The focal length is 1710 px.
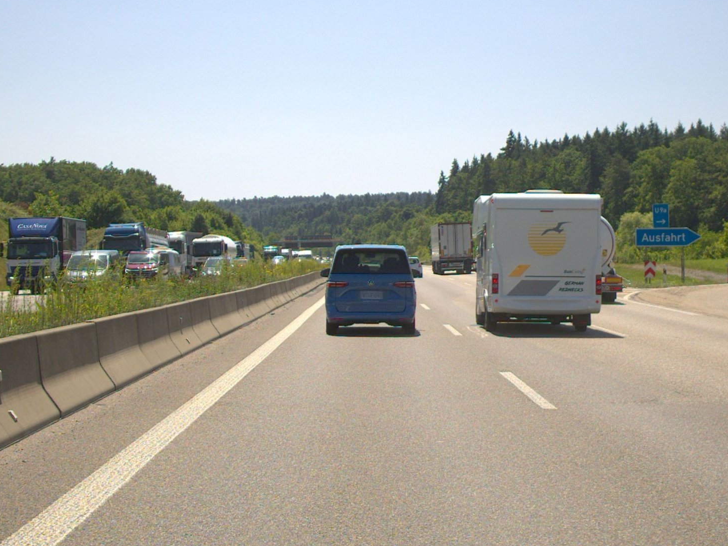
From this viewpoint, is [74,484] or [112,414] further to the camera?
[112,414]

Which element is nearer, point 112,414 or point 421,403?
point 112,414

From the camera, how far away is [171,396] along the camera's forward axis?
1914 cm

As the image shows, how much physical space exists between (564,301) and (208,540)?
25.3 m

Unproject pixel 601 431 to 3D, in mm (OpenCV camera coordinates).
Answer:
(2128, 1416, 15320)

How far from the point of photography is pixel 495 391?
1994cm

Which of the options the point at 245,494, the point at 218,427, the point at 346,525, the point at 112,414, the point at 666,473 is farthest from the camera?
the point at 112,414

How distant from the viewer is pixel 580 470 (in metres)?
12.4

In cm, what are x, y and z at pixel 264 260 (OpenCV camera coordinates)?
(-308, -40, 5318)

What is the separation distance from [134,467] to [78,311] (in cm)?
721

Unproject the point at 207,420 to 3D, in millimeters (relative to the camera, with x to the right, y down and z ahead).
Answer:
(-1475, 1379, 16168)

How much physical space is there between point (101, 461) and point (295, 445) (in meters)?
1.76

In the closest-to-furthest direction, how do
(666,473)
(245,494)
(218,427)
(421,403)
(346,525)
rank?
(346,525)
(245,494)
(666,473)
(218,427)
(421,403)

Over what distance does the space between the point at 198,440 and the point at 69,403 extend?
2190 mm

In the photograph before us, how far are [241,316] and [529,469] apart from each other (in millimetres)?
24807

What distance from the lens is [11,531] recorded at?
9.66 meters

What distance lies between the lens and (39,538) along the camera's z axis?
9.39m

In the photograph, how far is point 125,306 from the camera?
24.2m

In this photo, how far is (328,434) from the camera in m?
14.9

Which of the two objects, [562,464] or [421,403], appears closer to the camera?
[562,464]

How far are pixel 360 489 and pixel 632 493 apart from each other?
1.80 m

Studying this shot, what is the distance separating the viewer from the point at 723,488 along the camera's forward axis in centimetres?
1155

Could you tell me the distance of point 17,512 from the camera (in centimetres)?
1025
